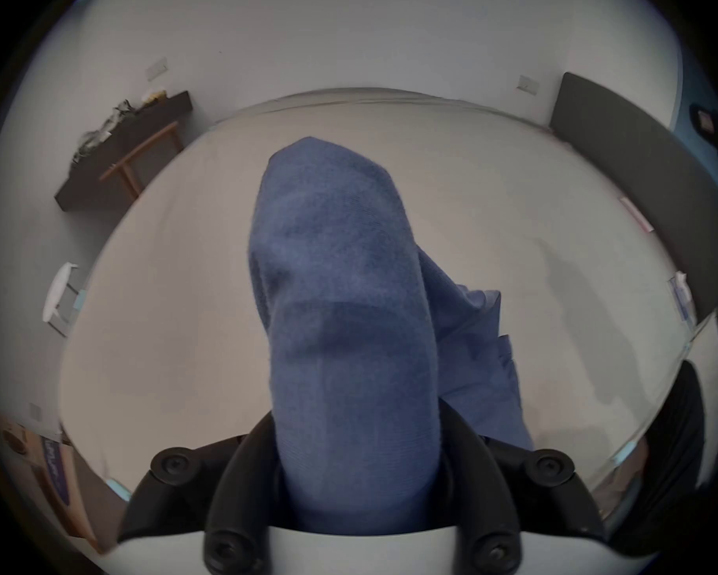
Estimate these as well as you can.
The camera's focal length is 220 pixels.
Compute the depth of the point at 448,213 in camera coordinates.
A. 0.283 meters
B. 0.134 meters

A

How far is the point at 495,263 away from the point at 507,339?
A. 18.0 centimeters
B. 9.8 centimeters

B

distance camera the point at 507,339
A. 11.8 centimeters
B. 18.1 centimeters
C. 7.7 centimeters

B

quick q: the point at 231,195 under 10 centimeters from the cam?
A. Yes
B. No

B

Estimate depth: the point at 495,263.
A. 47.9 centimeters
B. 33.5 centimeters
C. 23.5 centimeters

C

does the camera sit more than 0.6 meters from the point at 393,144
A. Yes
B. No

B

